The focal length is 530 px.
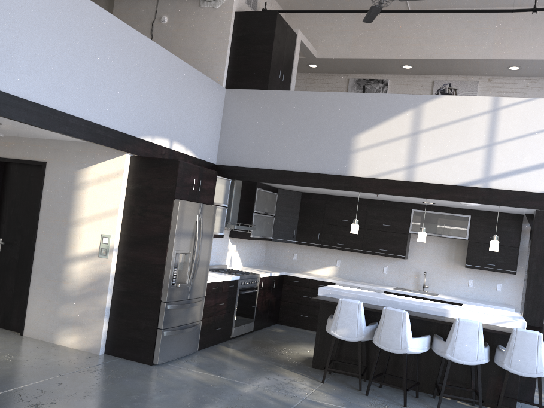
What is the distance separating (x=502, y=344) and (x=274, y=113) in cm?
409

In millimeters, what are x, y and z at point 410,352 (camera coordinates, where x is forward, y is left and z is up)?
(5266, -1390, -1495)

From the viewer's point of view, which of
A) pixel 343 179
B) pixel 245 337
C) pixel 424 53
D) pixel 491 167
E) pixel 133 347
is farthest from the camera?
pixel 424 53

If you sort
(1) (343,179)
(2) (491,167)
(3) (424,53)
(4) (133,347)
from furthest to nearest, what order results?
(3) (424,53), (1) (343,179), (2) (491,167), (4) (133,347)

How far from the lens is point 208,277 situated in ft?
21.4

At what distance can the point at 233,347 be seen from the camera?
6821mm

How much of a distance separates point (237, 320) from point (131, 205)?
2431 millimetres

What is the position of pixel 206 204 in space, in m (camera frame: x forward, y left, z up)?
(6.11, 0.75, -0.01)

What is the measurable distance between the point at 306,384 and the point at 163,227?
7.36ft

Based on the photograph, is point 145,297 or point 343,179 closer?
point 145,297

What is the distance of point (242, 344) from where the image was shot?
7.02 metres

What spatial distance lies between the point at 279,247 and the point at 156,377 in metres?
4.76

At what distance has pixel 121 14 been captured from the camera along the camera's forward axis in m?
8.47

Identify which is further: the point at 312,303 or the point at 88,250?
the point at 312,303

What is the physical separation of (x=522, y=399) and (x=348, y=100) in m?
4.18

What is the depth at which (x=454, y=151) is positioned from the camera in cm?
646

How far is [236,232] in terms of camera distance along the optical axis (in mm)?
8259

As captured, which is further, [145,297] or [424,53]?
[424,53]

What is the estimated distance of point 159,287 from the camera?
559 cm

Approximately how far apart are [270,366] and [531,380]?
117 inches

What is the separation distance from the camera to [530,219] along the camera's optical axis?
767 cm

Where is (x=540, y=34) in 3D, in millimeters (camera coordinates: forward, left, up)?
(7973, -4019, 2532)

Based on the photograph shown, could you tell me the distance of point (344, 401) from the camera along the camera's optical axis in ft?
16.9
